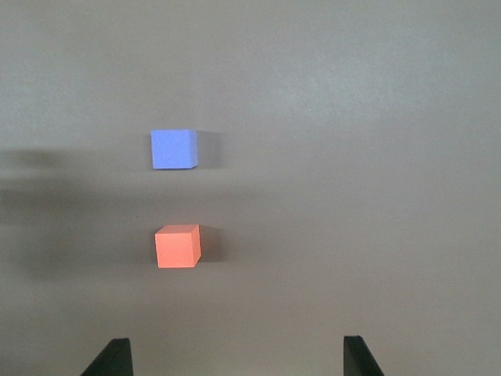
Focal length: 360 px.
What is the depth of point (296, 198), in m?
0.632
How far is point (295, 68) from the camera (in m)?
0.585
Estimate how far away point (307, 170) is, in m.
0.621
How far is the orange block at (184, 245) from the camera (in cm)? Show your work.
Real span ≈ 7.3 cm
Endpoints: (156, 247), (200, 245)
Span in the image = √((200 − 156)² + (247 − 245)²) = 44 px
Distance = focal length × real span ÷ span in the image = 360 × 7.3 ÷ 44 = 59.7 cm
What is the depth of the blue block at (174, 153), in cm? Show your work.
Real span ≈ 6.0 cm
Endpoints: (174, 129), (174, 168)
Span in the image = 168 − 129 = 39 px
Distance = focal length × real span ÷ span in the image = 360 × 6.0 ÷ 39 = 55.4 cm
